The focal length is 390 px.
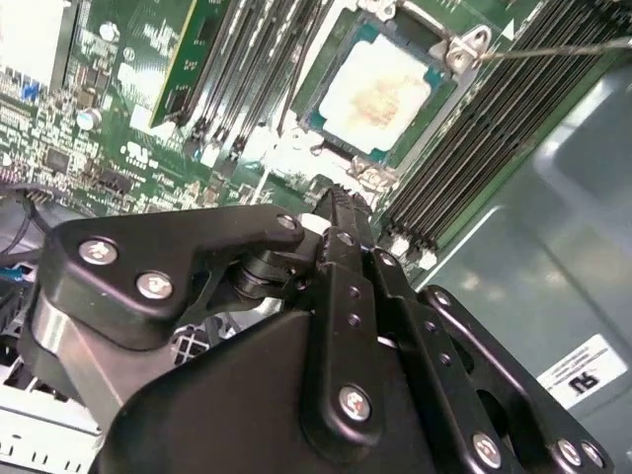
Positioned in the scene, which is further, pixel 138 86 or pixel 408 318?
pixel 138 86

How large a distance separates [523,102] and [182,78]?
0.532 ft

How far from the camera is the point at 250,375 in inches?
2.58

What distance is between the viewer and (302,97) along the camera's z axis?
0.19m

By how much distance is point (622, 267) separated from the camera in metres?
0.14

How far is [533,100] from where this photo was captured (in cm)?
19.2

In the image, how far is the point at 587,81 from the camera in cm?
18.7

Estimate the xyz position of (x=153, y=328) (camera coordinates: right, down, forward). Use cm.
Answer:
(-2.7, 1.6, 6.6)

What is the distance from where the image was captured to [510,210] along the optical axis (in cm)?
20.9

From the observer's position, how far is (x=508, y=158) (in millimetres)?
206

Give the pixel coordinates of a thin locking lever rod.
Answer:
[554,51]

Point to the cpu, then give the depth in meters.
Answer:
(391, 90), 0.184 meters

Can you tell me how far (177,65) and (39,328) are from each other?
12.2 centimetres

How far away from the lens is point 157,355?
0.225 feet

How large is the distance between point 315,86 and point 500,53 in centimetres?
8.7

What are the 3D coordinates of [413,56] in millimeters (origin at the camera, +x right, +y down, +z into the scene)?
(45, -81, 178)

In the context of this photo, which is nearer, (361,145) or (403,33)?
(403,33)

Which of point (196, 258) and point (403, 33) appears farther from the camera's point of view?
point (403, 33)
